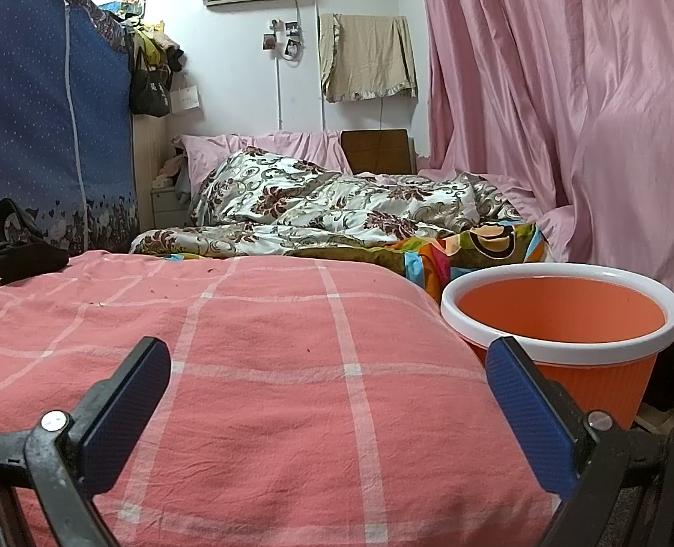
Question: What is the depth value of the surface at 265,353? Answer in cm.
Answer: It's 22.7 cm away.

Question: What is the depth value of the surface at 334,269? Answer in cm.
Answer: It's 40.1 cm away.

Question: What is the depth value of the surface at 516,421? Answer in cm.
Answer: It's 9.0 cm away.

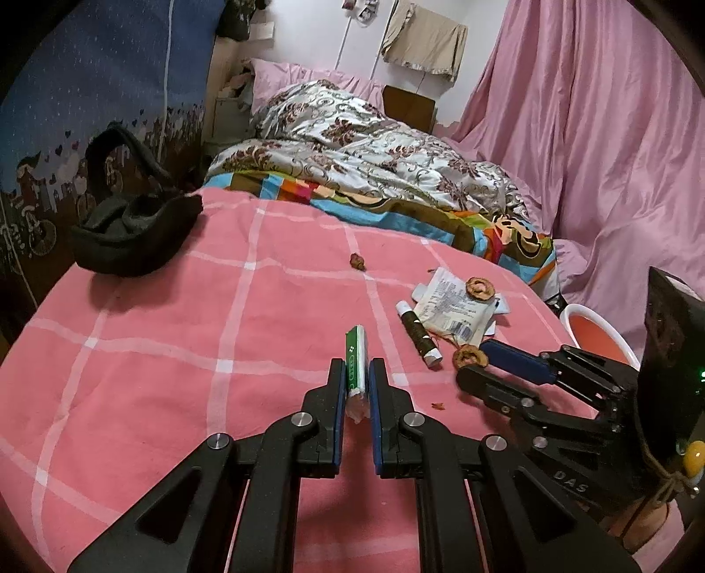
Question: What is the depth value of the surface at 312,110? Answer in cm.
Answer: It's 101.4 cm away.

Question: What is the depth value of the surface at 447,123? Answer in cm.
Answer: It's 201.8 cm away.

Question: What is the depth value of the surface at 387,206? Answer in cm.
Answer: It's 63.5 cm away.

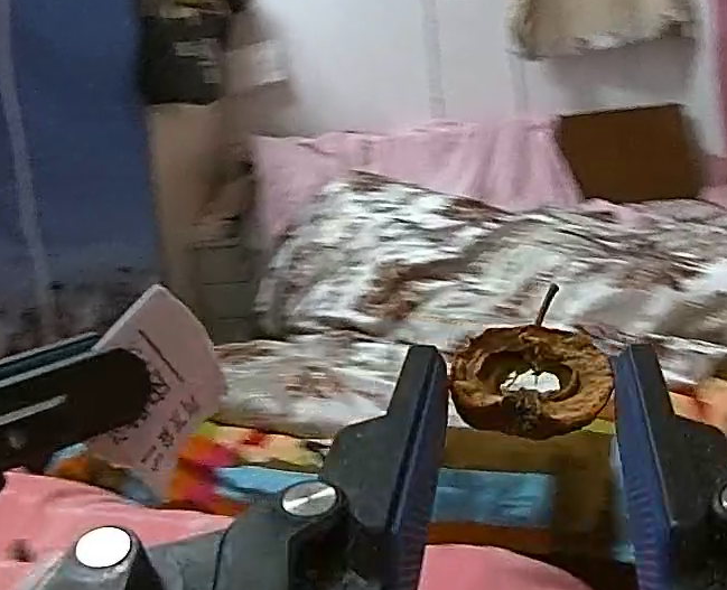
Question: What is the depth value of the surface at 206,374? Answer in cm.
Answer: It's 17.1 cm away.

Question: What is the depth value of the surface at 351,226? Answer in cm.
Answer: It's 150.8 cm away.

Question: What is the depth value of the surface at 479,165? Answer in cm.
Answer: It's 256.7 cm away.

